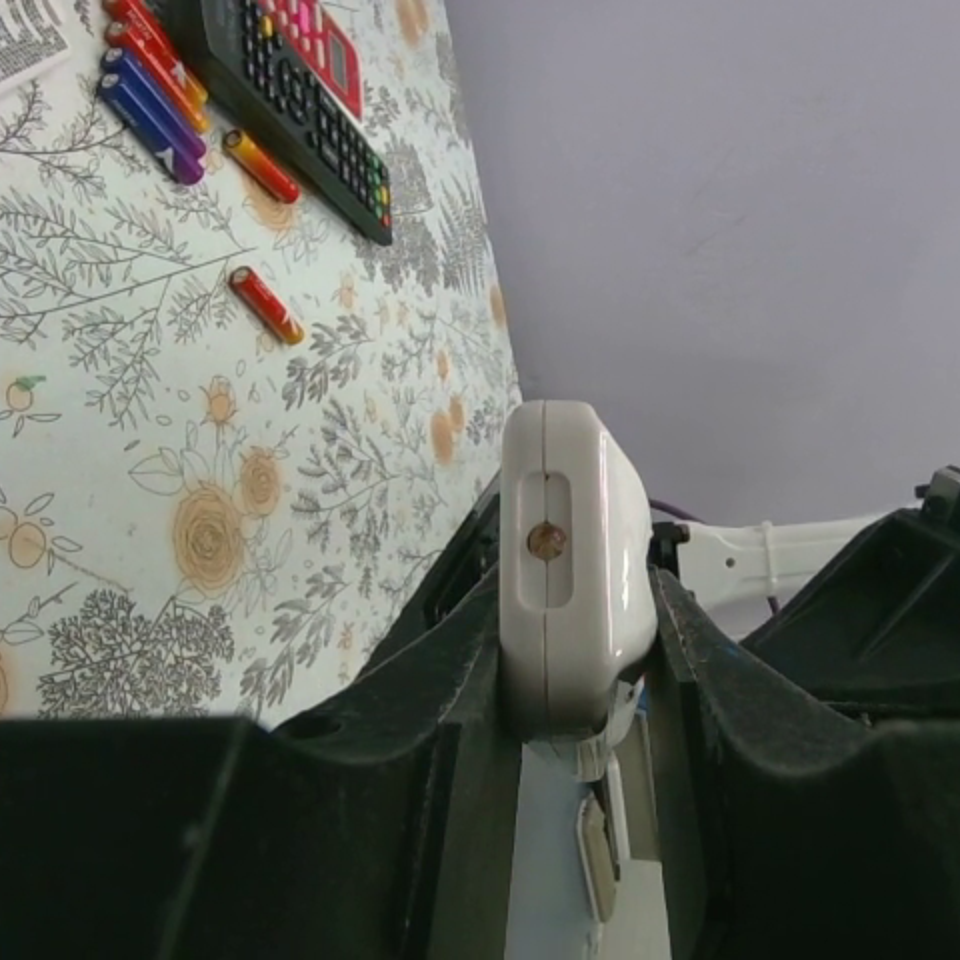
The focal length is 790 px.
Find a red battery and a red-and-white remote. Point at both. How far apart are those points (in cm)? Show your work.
Red battery: pixel (243, 281), depth ≈ 31.9 cm
Red-and-white remote: pixel (315, 45), depth ≈ 37.7 cm
Offset across the image ≈ 13.1 cm
Depth offset = 37.7 − 31.9 = 5.8 cm
Distance = √(offset across the image² + depth offset²) = √(13.1² + 5.8²) = 14.3 cm
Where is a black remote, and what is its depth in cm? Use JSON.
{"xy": [253, 71], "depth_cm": 31.0}
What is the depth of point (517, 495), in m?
0.107
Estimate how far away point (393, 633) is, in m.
0.434
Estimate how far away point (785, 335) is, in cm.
76.6
